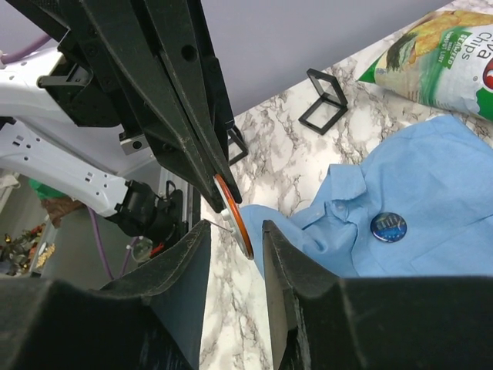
1. Would a gripper moving from the badge seen at <233, 218> to the brooch seen at <387, 227> need to go leftward in the frame?
No.
2. If the camera were level and pointing due north, would the blue shirt seen at <431, 193> be toward the west or east?
East.
3. Does a push to the left in the image carry the badge seen at <233, 218> away from or toward the brooch seen at <387, 227>?
Away from.
